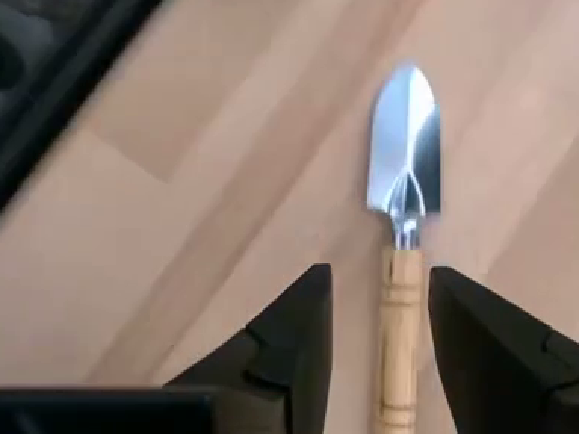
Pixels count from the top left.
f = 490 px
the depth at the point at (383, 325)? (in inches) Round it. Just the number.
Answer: 9
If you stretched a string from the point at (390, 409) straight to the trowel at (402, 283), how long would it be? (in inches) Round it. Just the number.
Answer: 2
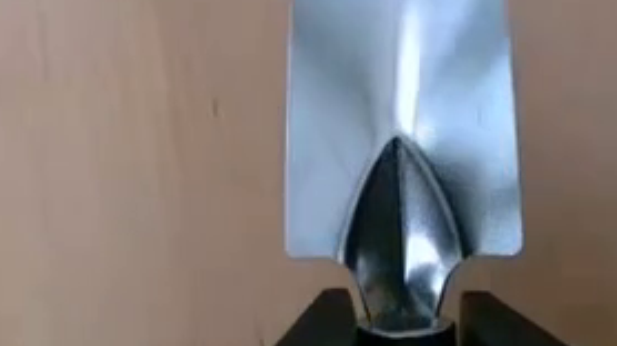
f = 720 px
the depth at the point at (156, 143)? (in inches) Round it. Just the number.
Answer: 6
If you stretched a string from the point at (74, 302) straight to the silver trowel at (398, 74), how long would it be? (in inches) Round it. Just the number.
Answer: 3
